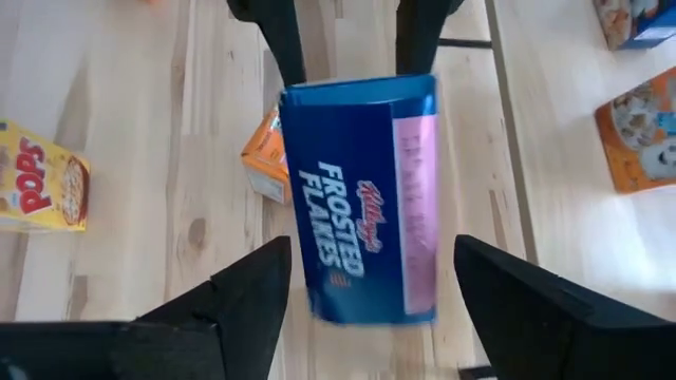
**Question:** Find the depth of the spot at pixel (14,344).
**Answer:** 0.036 metres

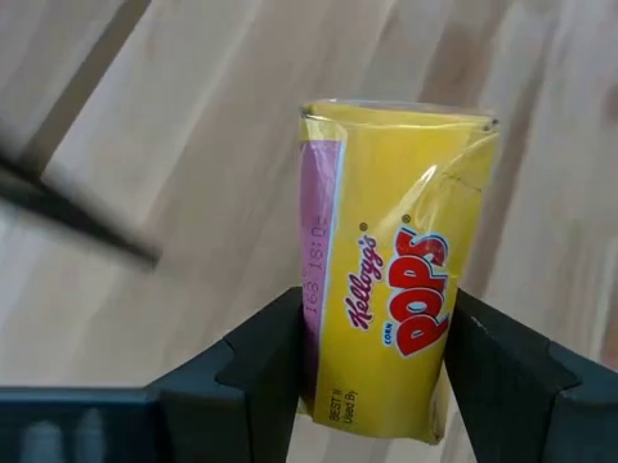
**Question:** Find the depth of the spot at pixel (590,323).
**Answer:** 0.270 metres

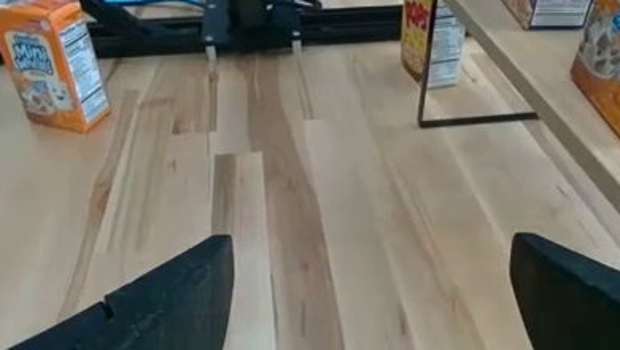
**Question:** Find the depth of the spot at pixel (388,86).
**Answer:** 0.584 metres

